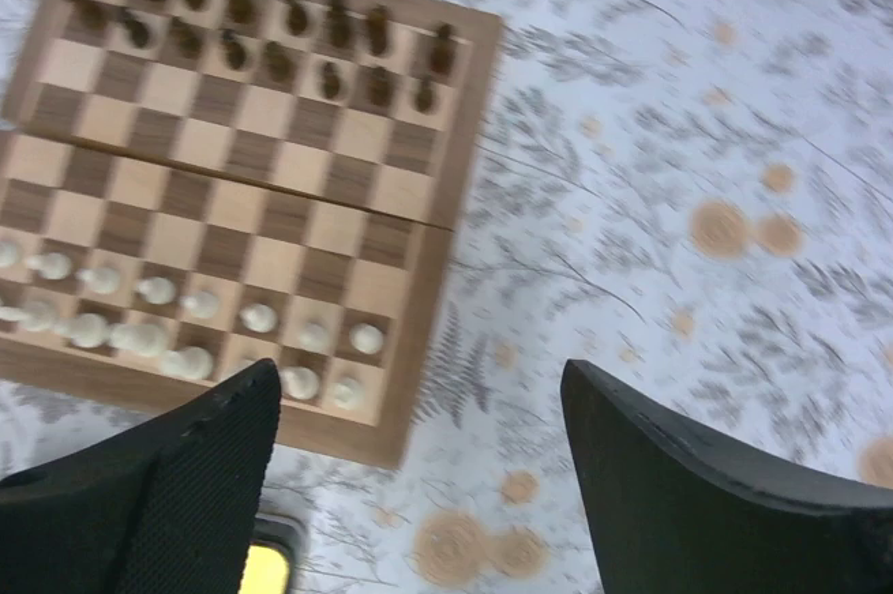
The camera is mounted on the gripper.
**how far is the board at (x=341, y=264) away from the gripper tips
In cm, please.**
roughly 20.9 centimeters

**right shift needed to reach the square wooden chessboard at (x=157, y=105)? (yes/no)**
no

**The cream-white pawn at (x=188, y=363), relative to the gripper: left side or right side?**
left

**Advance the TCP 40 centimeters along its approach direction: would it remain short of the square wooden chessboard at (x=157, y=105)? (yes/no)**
no

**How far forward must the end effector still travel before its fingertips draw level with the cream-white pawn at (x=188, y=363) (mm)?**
roughly 109 millimeters

